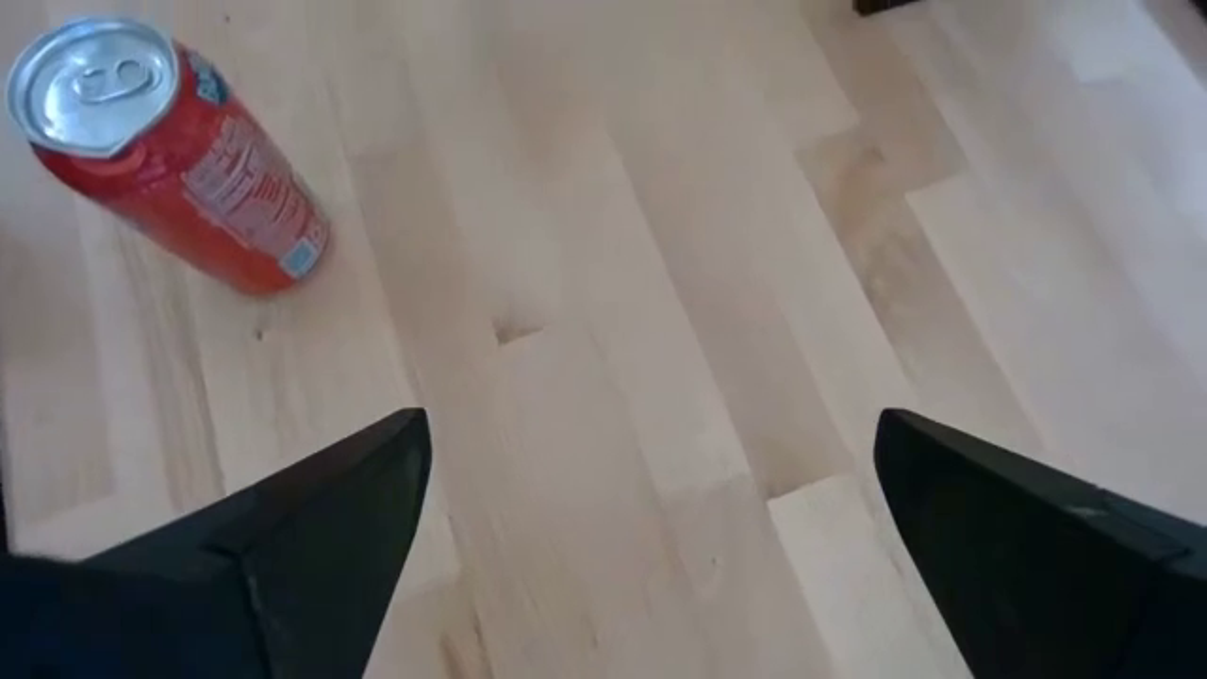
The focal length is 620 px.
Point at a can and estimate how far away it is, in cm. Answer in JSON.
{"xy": [144, 134], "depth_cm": 20.2}
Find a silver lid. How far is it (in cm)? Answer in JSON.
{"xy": [95, 76], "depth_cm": 20.5}
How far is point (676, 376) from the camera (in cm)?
30.5
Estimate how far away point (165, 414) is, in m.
0.294
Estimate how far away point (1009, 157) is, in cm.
34.7
